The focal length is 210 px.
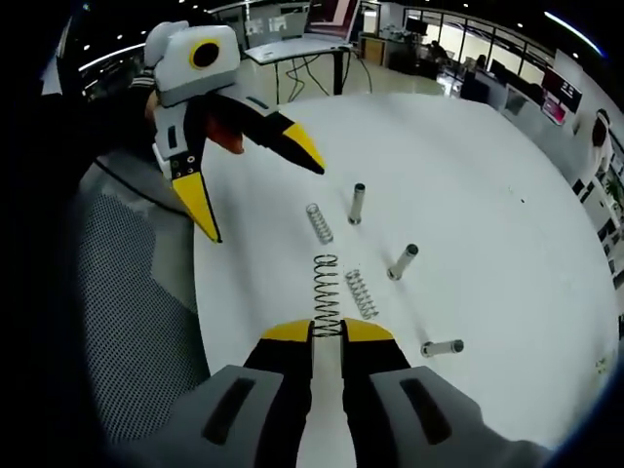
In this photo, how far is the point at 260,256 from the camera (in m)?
0.231

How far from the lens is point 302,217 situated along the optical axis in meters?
0.260

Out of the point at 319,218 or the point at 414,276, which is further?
the point at 319,218

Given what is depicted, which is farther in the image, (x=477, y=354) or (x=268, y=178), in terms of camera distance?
(x=268, y=178)

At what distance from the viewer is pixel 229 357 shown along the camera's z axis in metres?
0.167

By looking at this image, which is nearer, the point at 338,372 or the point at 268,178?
the point at 338,372

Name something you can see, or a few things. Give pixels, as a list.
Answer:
- wide spring [326, 293]

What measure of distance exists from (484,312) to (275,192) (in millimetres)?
322

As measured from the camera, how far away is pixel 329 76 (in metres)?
2.254

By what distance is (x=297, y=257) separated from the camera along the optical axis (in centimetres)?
22.9

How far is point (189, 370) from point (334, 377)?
16.4 cm

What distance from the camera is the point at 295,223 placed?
255mm

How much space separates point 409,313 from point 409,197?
0.164 meters

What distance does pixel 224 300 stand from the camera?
20.2cm

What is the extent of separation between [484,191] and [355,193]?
0.276 m

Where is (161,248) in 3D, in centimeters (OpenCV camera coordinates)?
(-21.0, 2.1, 21.4)

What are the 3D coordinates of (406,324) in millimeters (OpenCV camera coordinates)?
(87, 93, 182)

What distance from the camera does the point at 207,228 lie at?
11.6cm
